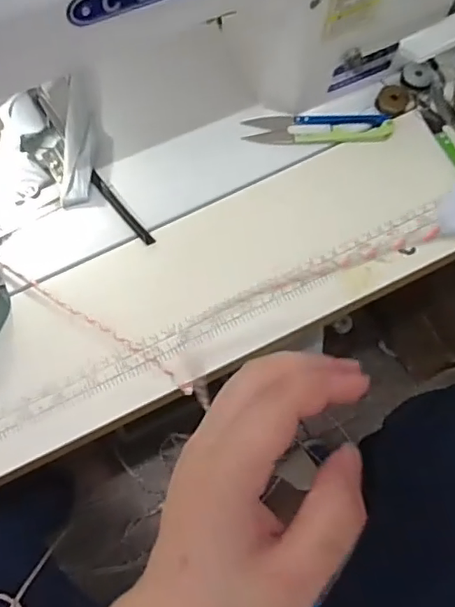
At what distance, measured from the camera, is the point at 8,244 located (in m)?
0.423

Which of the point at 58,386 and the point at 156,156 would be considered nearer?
the point at 58,386

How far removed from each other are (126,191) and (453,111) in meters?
0.279

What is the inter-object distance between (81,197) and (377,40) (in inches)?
10.05

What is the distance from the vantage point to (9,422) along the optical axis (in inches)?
15.20

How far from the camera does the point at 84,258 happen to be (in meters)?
0.426

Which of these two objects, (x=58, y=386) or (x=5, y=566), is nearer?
(x=58, y=386)

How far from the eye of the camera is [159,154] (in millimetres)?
467

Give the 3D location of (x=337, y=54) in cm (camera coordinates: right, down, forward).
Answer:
(8.0, -18.6, 42.5)

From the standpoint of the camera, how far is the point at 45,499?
71.3 centimetres

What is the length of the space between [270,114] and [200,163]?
0.074m

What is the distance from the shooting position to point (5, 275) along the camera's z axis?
41.4 centimetres

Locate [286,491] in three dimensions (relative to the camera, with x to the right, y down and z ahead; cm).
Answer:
(10.1, 33.5, 101.7)

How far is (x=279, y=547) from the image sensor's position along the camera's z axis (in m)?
0.221

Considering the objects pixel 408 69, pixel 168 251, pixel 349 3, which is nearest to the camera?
pixel 349 3

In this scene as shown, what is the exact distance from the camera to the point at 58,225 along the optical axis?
0.434 m

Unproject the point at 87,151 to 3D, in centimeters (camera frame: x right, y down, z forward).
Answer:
(-11.6, -12.4, 44.6)

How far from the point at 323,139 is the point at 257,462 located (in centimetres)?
31.6

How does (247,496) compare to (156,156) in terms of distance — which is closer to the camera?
(247,496)

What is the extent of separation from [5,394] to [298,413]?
0.245m

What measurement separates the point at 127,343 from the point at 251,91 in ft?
0.768

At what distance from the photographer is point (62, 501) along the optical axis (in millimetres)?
725

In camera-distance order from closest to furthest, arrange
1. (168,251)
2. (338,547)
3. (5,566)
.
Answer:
(338,547)
(168,251)
(5,566)
